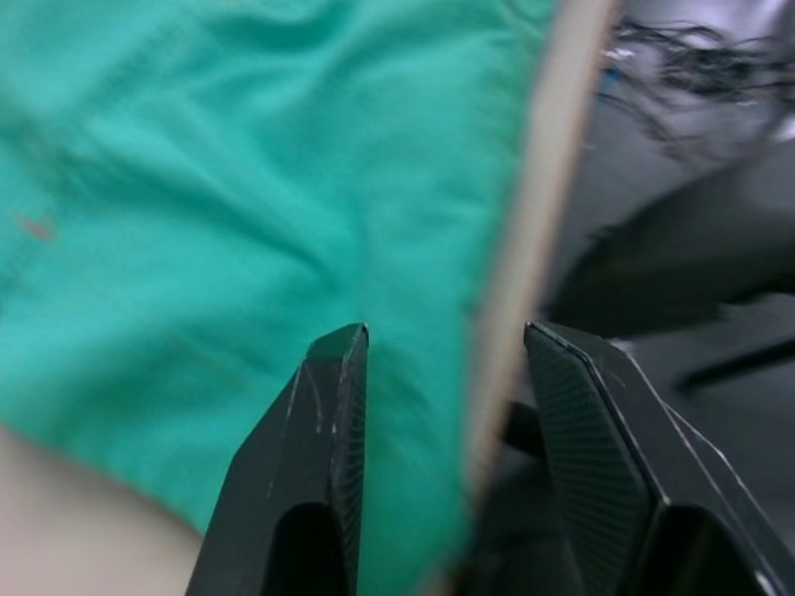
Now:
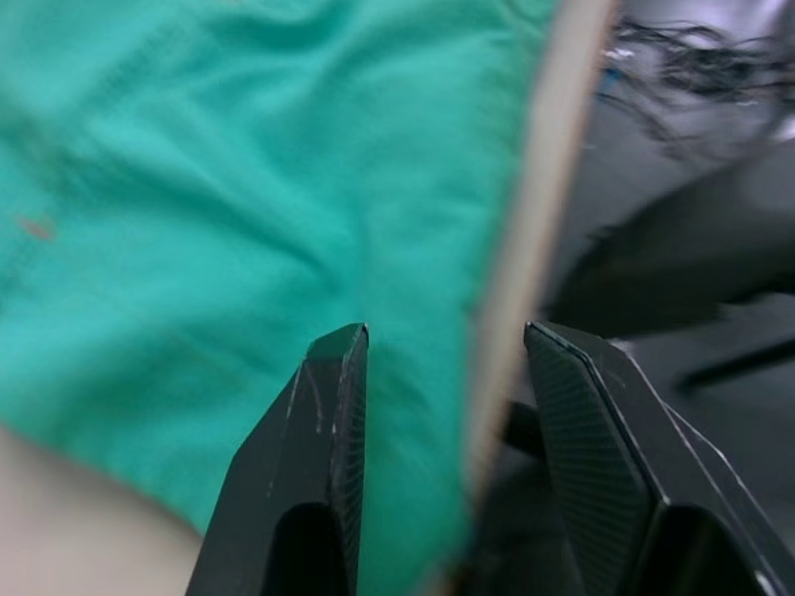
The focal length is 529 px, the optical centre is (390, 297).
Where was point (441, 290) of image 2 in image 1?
moved
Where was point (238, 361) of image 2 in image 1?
moved
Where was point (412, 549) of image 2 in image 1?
moved
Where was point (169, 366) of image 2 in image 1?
moved
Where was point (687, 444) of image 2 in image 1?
on the gripper
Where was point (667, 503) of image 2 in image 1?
on the gripper
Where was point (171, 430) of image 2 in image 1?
moved
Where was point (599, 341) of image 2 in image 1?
on the gripper
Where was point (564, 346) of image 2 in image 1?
on the gripper
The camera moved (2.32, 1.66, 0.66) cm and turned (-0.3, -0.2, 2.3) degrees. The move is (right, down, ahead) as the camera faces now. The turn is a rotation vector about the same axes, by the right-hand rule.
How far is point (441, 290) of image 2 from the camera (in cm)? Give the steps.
Same point in image 1: it moved, so can't triangulate
Depth by eye ~ 10.6 cm
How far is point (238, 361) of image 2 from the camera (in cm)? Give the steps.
Same point in image 1: it moved, so can't triangulate
Depth by eye ~ 10.5 cm
